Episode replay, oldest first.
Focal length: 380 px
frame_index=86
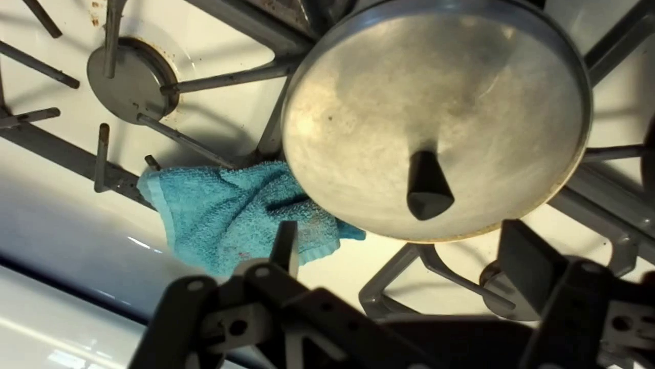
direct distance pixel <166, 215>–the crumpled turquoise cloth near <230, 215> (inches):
2.3
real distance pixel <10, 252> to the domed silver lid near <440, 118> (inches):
15.1
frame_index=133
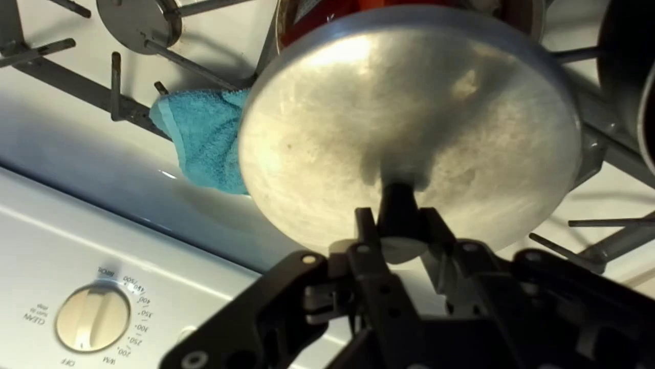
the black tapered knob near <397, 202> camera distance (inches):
6.2
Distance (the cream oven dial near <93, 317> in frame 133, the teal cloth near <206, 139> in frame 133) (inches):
6.9
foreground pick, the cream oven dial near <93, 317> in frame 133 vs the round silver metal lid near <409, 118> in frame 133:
round silver metal lid
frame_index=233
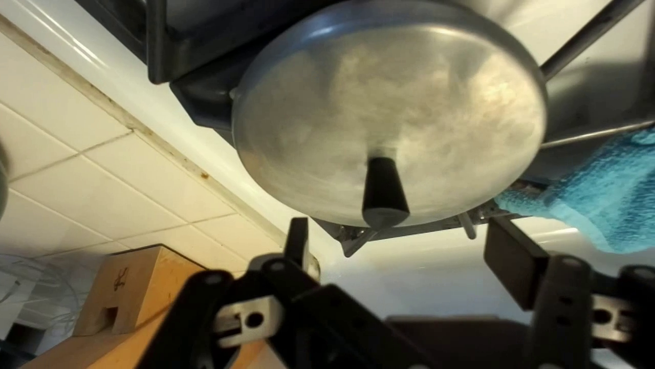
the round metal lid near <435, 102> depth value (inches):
6.3
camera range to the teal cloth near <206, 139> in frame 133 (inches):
13.9
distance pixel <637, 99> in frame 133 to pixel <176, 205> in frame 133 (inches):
16.2
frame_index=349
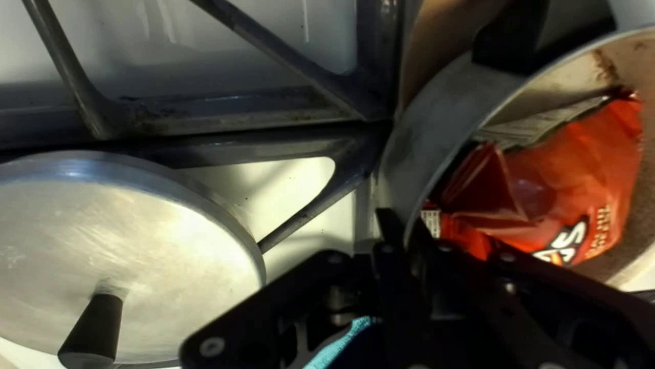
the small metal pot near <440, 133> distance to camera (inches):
5.5
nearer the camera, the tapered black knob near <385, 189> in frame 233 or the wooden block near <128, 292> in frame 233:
tapered black knob
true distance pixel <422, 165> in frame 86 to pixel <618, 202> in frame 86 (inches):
7.5
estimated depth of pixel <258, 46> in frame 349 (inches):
5.5
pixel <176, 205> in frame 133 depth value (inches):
16.8
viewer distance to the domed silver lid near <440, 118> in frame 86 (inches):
6.8
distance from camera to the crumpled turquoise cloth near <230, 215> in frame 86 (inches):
12.1
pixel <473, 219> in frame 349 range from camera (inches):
6.4
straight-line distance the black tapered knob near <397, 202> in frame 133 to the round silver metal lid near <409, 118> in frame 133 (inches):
1.4
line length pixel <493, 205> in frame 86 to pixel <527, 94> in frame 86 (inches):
3.0
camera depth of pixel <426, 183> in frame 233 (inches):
8.1
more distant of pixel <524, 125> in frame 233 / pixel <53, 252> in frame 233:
pixel <53, 252> in frame 233
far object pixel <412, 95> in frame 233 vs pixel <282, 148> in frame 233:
pixel <282, 148> in frame 233
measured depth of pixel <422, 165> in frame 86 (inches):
7.0
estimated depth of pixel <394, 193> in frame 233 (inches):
6.9
